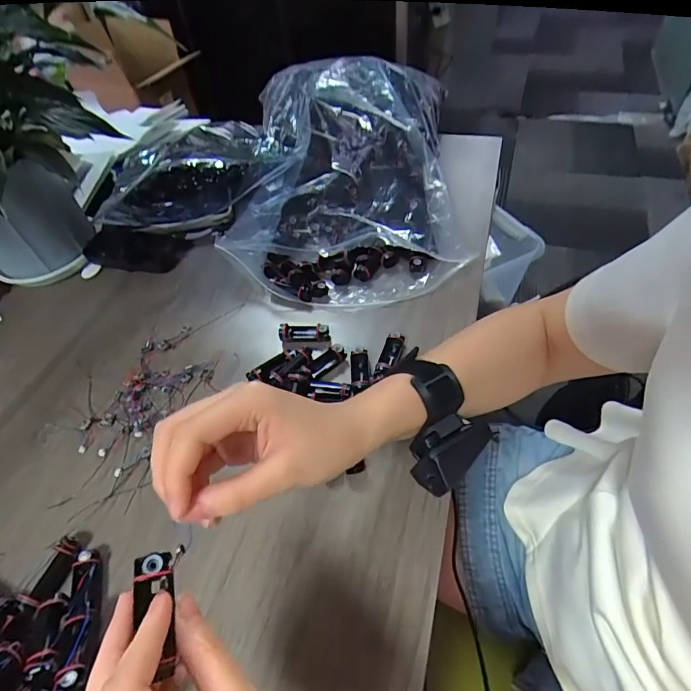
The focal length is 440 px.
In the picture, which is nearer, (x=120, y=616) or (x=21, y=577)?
(x=120, y=616)

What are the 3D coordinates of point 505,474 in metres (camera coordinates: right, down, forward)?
(0.171, 0.139, 0.473)

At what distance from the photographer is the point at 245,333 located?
0.465 meters

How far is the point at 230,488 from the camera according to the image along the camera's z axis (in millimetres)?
222

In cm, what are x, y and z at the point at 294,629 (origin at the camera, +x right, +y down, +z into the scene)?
(-3.4, 18.8, 29.1)

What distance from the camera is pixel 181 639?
19.0cm

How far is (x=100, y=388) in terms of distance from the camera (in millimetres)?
428

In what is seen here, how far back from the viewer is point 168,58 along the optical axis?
75.32 inches

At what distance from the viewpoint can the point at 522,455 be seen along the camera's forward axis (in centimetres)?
48.7

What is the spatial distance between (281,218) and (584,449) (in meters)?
0.422

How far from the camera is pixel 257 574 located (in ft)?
1.029

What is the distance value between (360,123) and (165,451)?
1.441 ft

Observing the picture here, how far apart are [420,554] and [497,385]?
14.1 centimetres

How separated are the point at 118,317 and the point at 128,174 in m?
0.252

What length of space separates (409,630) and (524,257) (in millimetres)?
1129

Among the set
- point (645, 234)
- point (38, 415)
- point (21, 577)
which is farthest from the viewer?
point (645, 234)

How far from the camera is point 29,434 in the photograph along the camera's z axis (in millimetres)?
410

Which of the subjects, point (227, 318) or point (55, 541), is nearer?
point (55, 541)

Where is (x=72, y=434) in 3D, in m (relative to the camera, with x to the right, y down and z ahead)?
(-0.249, 0.081, 0.402)

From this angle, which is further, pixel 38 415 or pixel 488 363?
pixel 38 415

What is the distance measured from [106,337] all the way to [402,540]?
36.8 cm

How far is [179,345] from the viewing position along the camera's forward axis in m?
0.458

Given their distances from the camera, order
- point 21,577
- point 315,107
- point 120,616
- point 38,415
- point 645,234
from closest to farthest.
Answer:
1. point 120,616
2. point 21,577
3. point 38,415
4. point 315,107
5. point 645,234
